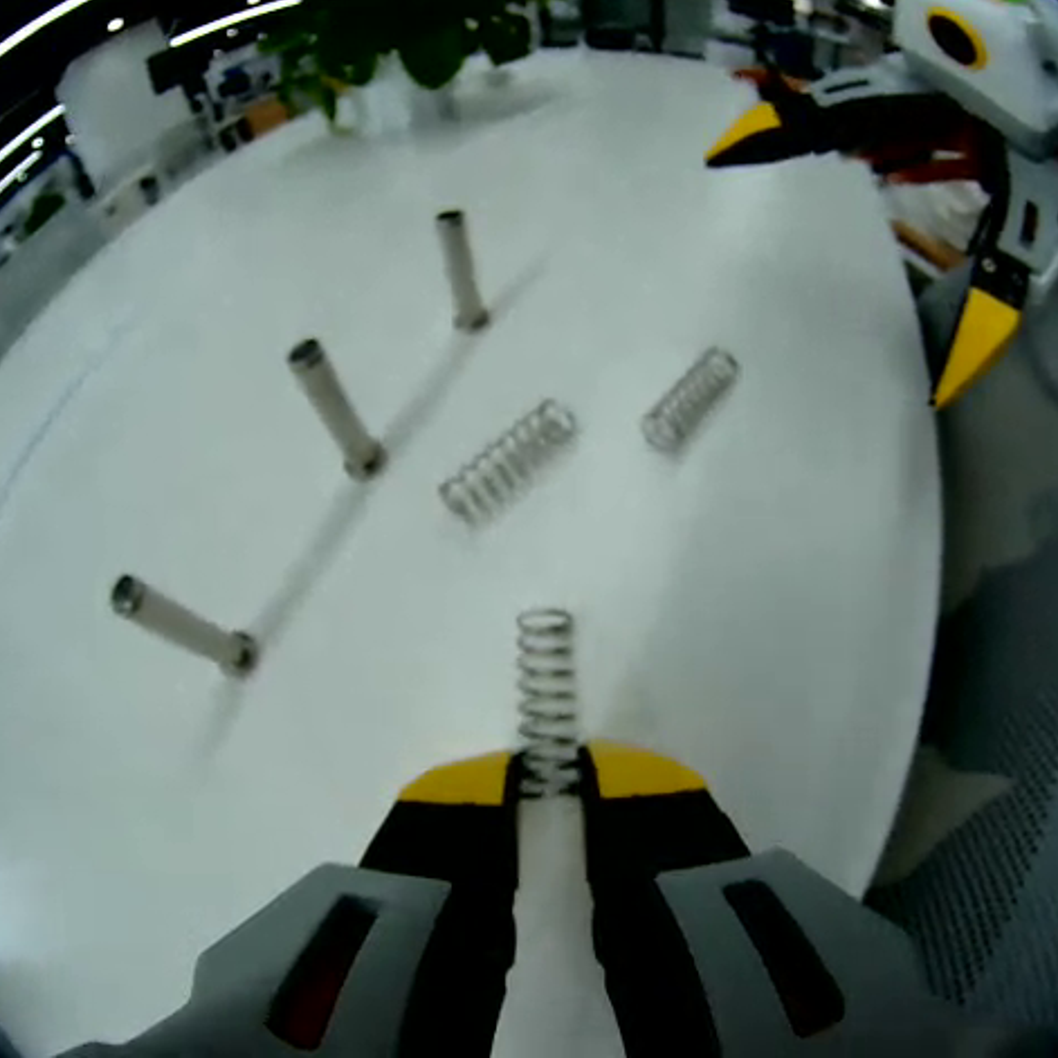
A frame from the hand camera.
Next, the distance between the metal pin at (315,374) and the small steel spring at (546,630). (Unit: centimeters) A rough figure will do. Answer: 10 cm
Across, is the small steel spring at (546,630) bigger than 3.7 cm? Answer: no
